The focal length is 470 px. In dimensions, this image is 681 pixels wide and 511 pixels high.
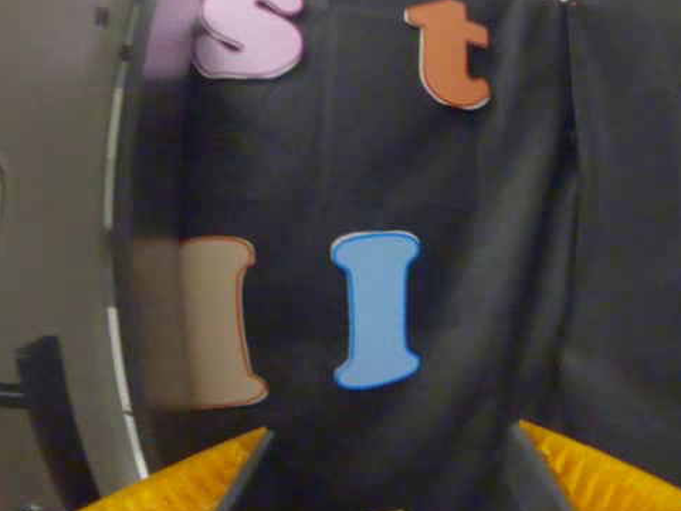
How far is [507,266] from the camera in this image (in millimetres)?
848

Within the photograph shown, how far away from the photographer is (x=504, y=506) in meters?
0.90

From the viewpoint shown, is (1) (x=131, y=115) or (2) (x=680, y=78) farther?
(2) (x=680, y=78)

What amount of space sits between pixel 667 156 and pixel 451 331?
59.2cm

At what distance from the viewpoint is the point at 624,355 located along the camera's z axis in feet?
2.50

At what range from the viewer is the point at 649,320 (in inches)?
28.53

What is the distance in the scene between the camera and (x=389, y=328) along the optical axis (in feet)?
2.66

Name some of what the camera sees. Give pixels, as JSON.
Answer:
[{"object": "black handle", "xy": [36, 398]}]

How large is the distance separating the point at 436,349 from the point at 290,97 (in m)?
0.60

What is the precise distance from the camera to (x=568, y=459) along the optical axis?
11.0 cm

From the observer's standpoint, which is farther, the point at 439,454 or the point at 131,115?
the point at 439,454

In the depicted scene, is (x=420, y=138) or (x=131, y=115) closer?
(x=131, y=115)

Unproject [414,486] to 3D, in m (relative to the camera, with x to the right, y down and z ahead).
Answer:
(0.146, 0.559, 0.845)

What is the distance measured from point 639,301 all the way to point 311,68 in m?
0.81

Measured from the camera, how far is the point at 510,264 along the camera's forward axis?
84.9cm

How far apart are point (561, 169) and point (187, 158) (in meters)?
0.76

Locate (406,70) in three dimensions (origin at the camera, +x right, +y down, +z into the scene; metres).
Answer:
(0.122, -0.407, 0.806)

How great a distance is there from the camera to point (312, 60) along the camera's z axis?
0.76 meters
